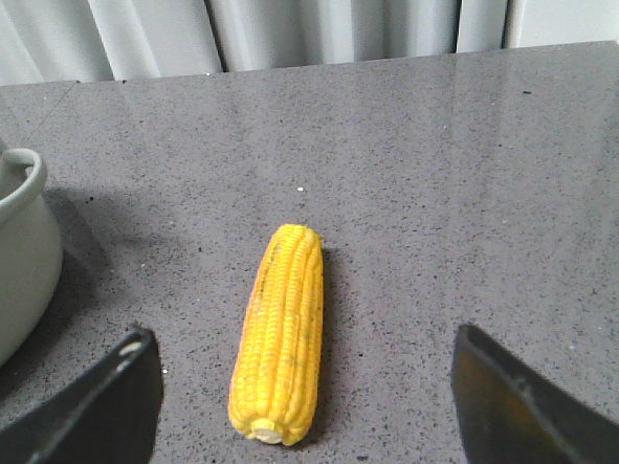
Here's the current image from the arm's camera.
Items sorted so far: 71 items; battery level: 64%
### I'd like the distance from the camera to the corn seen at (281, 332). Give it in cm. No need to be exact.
30 cm.

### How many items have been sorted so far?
So far, 71 items have been sorted.

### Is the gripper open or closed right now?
It looks open.

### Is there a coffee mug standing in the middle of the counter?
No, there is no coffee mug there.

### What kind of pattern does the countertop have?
It is grey with fine dark and light speckles all over.

